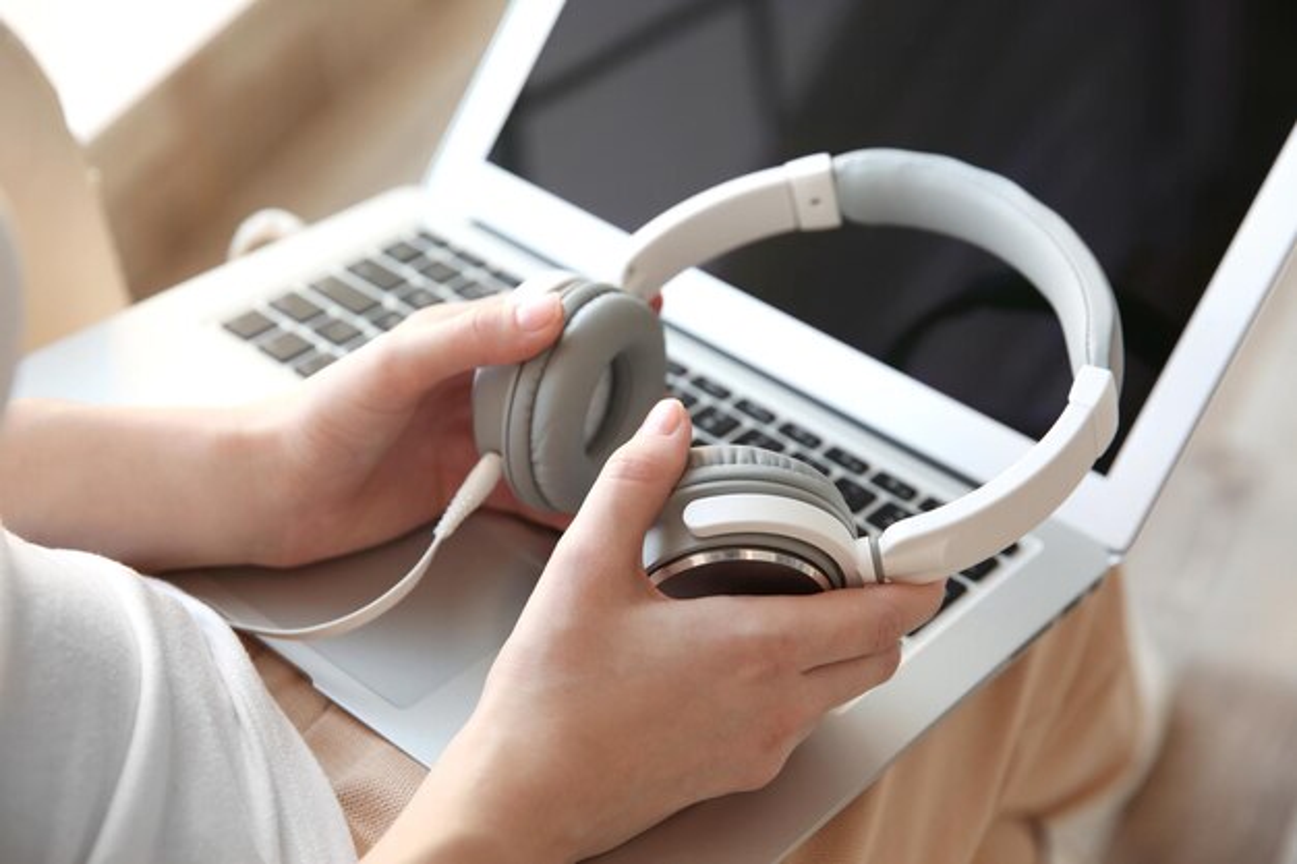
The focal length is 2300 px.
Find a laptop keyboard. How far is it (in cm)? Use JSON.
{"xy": [467, 274], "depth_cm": 82.4}
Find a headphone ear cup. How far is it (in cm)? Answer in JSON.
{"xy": [572, 396], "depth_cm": 64.8}
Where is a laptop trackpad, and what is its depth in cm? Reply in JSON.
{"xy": [417, 624], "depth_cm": 68.5}
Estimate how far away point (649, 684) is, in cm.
59.6
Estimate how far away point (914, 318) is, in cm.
75.7
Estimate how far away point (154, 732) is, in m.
0.577
